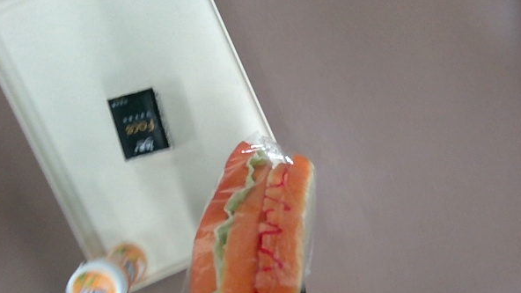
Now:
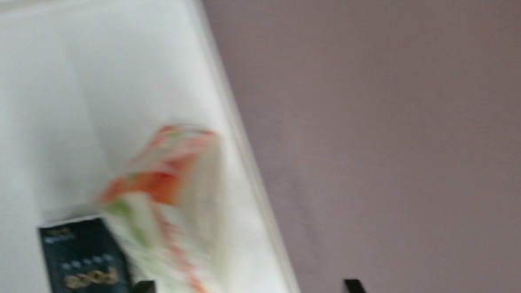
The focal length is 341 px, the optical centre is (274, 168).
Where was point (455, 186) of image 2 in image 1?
[395, 59]
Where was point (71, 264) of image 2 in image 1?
[128, 119]
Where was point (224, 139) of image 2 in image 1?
[217, 39]
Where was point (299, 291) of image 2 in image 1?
[279, 141]
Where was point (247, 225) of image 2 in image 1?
[238, 97]
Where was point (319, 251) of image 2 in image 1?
[291, 112]
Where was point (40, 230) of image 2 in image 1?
[108, 101]
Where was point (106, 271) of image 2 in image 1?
[148, 122]
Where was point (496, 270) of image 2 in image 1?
[435, 123]
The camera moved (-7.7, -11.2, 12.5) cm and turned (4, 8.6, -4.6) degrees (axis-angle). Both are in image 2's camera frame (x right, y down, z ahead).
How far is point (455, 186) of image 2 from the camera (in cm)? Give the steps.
Match in image 1: (395, 59)
Lens distortion: small
Corrected for the turn = (395, 59) rotated by (-4, -8.6, 4.6) degrees = (345, 96)
Shift in x = 345 - 455 = -110 px
Pixels from centre = 345 - 274 = 71 px
Depth = (focal length * move right - pixels from centre * move ahead) / shift = (341 * (-7.7) - 71 * 12.5) / (-110) = (-2625.7 - 887.5) / (-110) = -3513.2 / (-110) = 31.9 cm
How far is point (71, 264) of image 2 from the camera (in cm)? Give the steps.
Match in image 1: (128, 119)
Lens distortion: small
Corrected for the turn = (128, 119) rotated by (-4, -8.6, 4.6) degrees = (68, 126)
Shift in y = 126 - 264 = -138 px
Pixels from centre = 126 - 168 = -42 px
Depth = (focal length * move down - pixels from centre * move ahead) / shift = (341 * (-11.2) - (-42) * 12.5) / (-138) = (-3819.2 - (-525)) / (-138) = -3294.2 / (-138) = 23.9 cm
